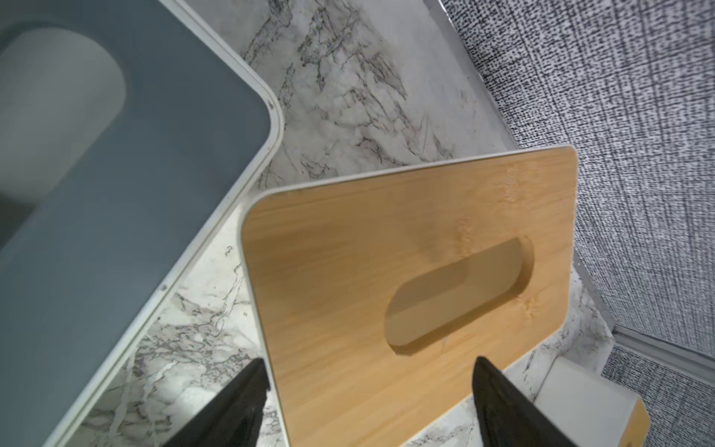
Quick sanity check: the spot at pixel (267, 117) more than 4 cm out from the camera? True or false?
True.
Distance of the spot at pixel (200, 120) from camera < 23 cm? True or false?
True.
Judging by depth only, is the spot at pixel (544, 396) nearer to the viewer than the spot at pixel (397, 417)? True or false?
False.
Give an estimate of the distance between the spot at pixel (311, 384) and the spot at pixel (311, 362).
0.9 cm.
If I drew a straight line from the spot at pixel (69, 87) to the spot at pixel (544, 396), how long would it be?
55.8 cm.
